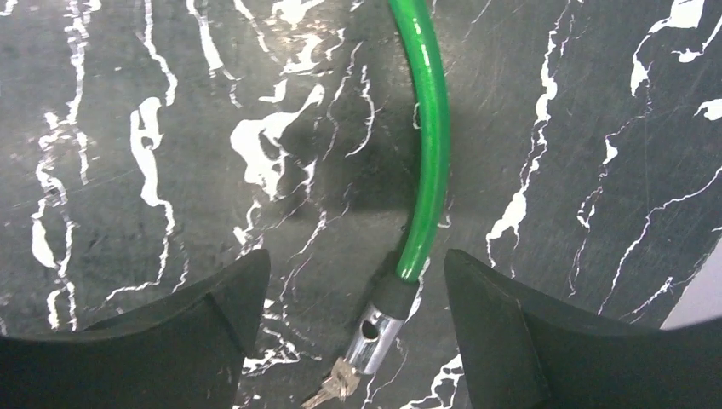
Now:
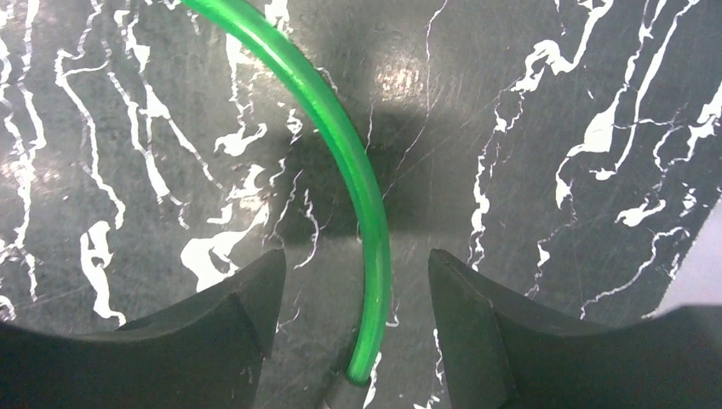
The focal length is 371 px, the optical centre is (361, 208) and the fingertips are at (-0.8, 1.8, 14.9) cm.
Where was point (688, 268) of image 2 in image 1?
out of view
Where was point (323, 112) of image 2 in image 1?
out of view
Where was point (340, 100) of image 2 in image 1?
out of view
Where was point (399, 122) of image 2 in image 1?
out of view
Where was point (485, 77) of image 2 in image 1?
out of view
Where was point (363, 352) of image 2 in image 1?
[413, 250]
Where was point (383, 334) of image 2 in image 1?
[436, 232]
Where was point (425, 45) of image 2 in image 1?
out of view
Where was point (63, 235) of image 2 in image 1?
[114, 113]
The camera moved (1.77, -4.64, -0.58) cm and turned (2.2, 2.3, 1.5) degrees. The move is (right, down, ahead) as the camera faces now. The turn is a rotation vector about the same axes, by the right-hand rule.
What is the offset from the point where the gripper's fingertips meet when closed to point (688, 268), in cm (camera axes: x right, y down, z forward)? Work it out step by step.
In image 1: out of view, so can't triangulate
Depth by eye ~ 19.2 cm
Right of the camera ~ 17.2 cm
Down from the camera ~ 3.2 cm
From the fingertips = (right, down, depth) - fingertips = (17.2, 3.2, 19.2) - (-0.8, 1.8, 14.9) = (18.0, 1.4, 4.3) cm
Between the fingers? no
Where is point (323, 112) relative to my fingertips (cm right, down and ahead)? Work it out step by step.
In image 1: out of view, so can't triangulate
Depth by eye ~ 14.4 cm
Right of the camera = (x - centre x) * depth / focal length = (323 - 361) * 14.4 / 371 = -1.5 cm
Down from the camera = (y - centre y) * depth / focal length = (112 - 208) * 14.4 / 371 = -3.7 cm
From the fingertips = (right, down, depth) - fingertips = (-1.5, -3.7, 14.4) - (-0.8, 1.8, 14.9) = (-0.7, -5.5, -0.5) cm
Between the fingers? no
